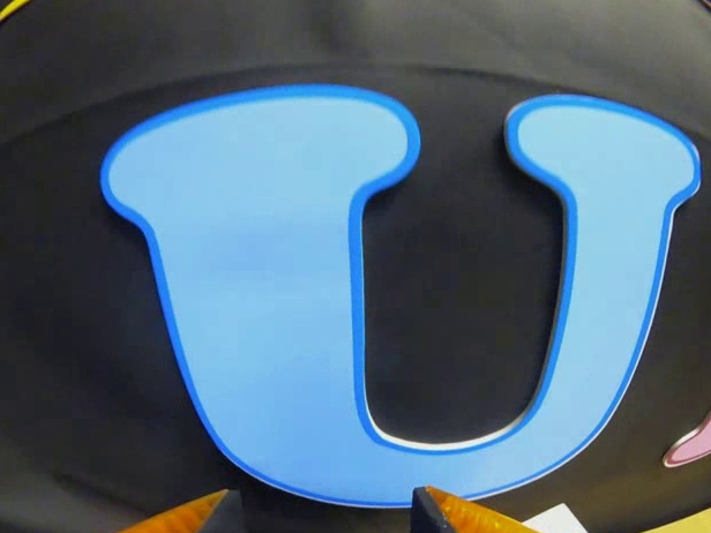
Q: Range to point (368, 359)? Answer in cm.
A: 19.0
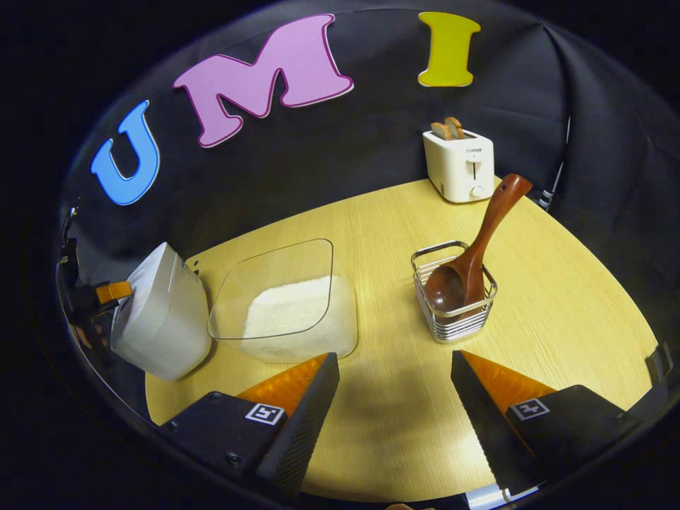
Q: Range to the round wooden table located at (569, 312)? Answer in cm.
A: 18.3
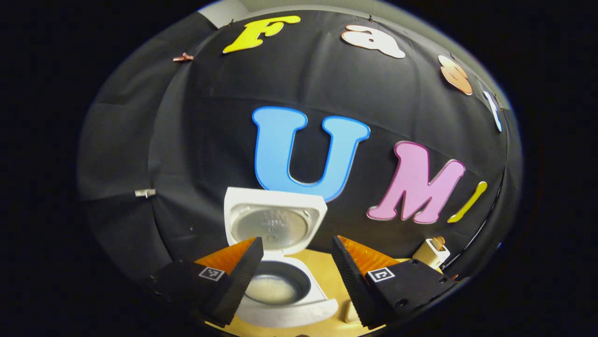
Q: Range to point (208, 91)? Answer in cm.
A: 39.2
